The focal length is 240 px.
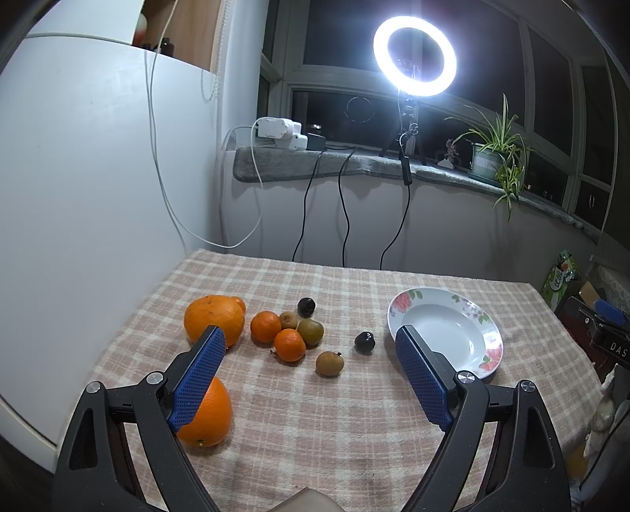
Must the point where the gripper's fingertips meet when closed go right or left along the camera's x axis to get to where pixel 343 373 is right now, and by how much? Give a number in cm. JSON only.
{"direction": "right", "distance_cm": 3.7}

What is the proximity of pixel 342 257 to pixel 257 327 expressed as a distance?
0.416 meters

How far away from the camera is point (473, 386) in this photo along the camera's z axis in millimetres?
61

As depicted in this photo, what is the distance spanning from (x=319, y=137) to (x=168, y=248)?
43.9 cm

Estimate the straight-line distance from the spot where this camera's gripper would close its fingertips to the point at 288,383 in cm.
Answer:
14.3

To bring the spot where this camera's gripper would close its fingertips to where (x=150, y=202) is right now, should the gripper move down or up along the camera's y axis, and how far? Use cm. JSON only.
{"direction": "up", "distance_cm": 13.1}

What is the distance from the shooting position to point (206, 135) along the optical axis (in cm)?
45.8

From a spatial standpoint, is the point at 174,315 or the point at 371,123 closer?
the point at 174,315

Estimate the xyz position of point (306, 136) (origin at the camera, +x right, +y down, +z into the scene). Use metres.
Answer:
(-0.011, -0.299, 0.528)

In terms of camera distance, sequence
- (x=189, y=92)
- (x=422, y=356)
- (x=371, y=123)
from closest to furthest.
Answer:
(x=422, y=356) < (x=189, y=92) < (x=371, y=123)

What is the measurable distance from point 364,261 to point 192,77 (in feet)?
2.021

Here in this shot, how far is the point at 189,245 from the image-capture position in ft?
1.554

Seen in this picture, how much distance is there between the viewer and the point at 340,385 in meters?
0.237

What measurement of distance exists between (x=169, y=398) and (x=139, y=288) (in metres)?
0.335

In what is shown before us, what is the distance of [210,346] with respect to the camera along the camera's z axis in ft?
0.309

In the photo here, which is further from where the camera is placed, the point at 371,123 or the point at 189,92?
the point at 371,123

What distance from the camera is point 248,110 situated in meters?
0.651

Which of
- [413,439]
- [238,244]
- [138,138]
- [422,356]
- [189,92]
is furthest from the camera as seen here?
[238,244]

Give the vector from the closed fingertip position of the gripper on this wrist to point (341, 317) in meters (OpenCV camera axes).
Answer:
(0.044, 0.044, 0.209)

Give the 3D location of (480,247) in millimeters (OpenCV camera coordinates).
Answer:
(510, -44, 600)

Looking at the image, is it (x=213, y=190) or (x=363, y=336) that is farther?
(x=213, y=190)

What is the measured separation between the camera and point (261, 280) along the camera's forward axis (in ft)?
1.317

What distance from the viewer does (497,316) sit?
34.1 cm

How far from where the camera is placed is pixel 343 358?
0.274 meters

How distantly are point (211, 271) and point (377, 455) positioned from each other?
380 millimetres

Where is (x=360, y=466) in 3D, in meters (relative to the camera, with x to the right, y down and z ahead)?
(0.044, 0.181, 0.154)

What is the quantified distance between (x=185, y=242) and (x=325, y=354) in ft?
1.211
